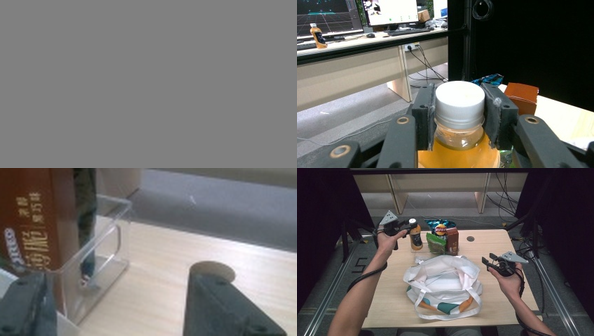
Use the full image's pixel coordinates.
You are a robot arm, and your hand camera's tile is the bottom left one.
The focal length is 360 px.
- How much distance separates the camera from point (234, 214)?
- 208.9 cm.
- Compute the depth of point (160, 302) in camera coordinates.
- 36.6 cm.
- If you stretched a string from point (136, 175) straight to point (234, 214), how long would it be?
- 63.8 cm.
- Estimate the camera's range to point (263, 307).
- 36.9 cm.
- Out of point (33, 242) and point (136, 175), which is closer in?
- Point (33, 242).
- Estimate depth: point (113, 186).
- 201.6 cm.
